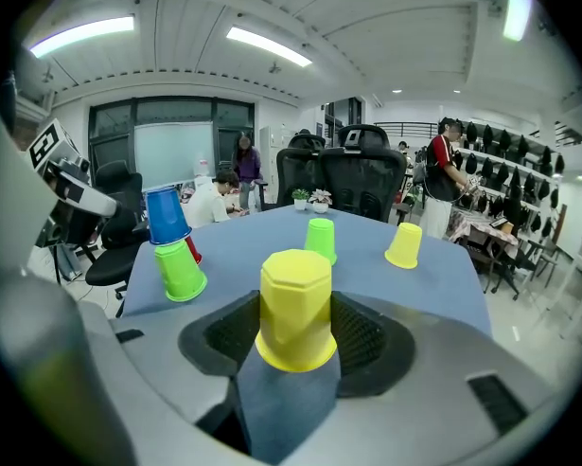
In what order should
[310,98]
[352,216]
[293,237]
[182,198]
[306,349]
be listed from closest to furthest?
[306,349]
[293,237]
[352,216]
[182,198]
[310,98]

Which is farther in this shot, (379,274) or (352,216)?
(352,216)

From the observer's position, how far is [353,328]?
0.070 m

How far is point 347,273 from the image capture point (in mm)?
250

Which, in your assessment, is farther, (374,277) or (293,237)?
(293,237)

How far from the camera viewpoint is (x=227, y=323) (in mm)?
67

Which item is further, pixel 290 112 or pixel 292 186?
pixel 290 112

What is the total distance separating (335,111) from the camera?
432.6 centimetres

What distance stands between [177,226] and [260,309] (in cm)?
18.6

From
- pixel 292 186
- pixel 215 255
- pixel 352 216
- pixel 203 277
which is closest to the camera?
pixel 203 277

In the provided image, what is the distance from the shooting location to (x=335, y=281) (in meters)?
0.232

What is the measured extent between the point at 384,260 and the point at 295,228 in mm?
260

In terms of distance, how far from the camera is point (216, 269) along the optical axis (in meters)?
0.259

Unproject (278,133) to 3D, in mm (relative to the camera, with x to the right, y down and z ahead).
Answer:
(-280, -2156, 2687)

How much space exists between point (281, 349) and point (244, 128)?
3.941 m

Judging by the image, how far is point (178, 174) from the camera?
7.877 feet

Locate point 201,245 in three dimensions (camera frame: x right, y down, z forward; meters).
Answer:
(-0.233, 0.035, 0.338)

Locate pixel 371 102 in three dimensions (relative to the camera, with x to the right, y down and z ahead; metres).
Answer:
(3.643, -5.898, 4.482)

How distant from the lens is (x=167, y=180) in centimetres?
229.5

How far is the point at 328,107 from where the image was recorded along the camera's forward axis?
4.056m

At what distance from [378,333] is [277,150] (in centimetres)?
334.8

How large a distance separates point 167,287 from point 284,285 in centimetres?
21.2

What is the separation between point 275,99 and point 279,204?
11.065 ft
